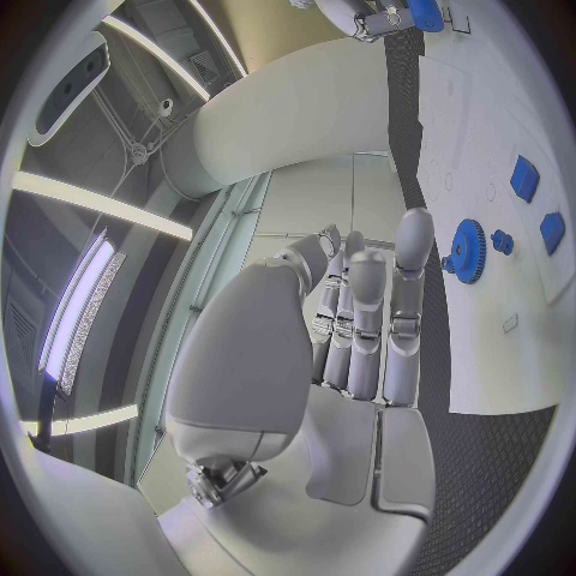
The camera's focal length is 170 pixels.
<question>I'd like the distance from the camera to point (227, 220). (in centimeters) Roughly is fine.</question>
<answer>~195 centimeters</answer>
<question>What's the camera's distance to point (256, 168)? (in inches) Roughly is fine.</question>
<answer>~46 inches</answer>
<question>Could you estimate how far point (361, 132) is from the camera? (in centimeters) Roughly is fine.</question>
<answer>~75 centimeters</answer>
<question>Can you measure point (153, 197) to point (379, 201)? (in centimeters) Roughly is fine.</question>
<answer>~211 centimeters</answer>
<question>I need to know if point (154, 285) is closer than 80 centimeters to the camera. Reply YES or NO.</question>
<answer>NO</answer>
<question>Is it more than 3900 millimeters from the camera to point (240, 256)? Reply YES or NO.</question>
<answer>NO</answer>
